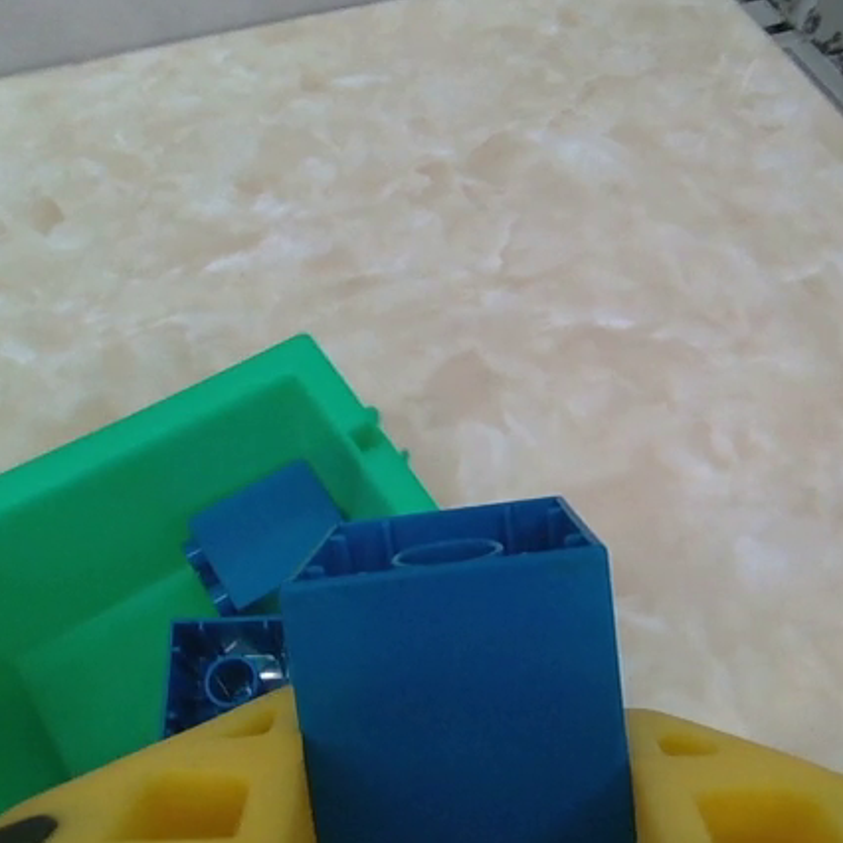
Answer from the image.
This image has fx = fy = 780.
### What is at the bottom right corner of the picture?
A yellow gripper finger

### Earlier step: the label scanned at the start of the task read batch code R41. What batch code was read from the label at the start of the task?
The batch code read from the label was R41.

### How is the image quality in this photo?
Slightly soft and grainy

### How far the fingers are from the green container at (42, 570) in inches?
5.9

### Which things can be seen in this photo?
Blue plastic bricks, a green container, yellow gripper fingers and a cream marbled surface are in view.

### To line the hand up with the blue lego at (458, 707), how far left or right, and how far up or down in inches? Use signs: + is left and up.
[0.1, 0.7]

